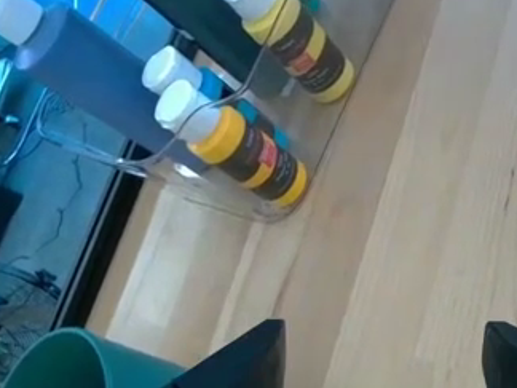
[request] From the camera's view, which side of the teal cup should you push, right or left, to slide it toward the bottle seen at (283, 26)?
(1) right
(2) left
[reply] 2
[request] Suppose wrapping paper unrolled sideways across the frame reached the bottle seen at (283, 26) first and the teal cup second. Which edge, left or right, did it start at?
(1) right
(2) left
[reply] 1
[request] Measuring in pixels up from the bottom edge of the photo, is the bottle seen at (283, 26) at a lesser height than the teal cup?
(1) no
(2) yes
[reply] 1
